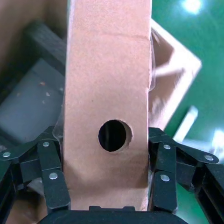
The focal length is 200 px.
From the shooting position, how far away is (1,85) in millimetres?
484

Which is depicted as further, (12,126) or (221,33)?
(221,33)

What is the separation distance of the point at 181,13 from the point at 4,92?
56.3 centimetres

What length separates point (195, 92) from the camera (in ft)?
2.209

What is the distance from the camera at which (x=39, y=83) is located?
515mm

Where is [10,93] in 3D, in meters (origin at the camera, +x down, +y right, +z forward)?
(-0.048, -0.258, 0.494)

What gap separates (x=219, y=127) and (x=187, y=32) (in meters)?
0.323

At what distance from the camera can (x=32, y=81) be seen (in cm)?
50.9

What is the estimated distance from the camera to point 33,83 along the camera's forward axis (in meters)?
0.511

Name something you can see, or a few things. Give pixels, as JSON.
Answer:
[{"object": "box", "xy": [108, 84]}]

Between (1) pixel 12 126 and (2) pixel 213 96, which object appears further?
(2) pixel 213 96

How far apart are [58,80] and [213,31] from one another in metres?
0.518

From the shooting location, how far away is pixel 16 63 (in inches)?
18.95

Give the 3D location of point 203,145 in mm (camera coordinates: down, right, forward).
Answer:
(110, 294, 691)

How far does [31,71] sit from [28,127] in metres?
0.147

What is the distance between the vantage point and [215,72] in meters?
0.696

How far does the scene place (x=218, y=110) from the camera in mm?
707
